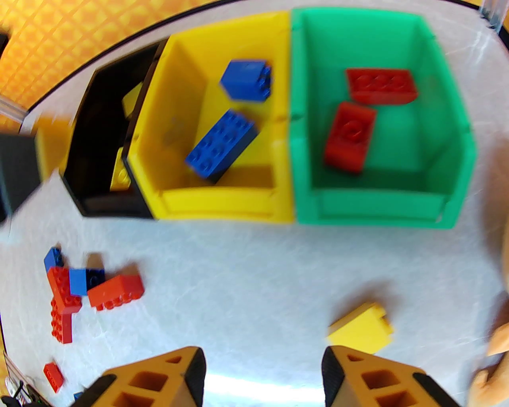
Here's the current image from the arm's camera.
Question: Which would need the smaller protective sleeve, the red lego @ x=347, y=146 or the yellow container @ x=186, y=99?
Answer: the red lego

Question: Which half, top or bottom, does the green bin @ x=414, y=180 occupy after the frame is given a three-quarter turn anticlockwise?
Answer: bottom

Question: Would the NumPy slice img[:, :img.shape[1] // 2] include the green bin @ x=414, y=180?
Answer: no

